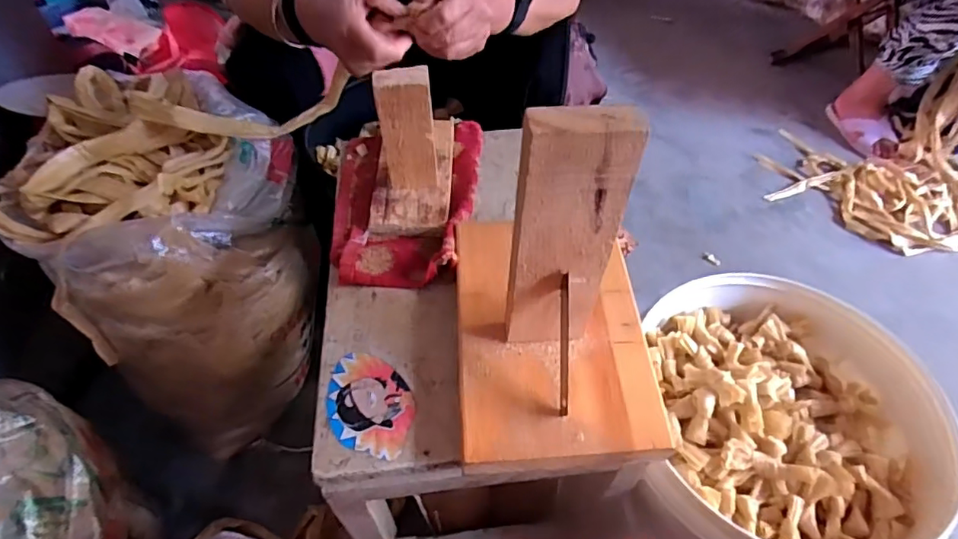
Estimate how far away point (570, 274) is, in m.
0.270
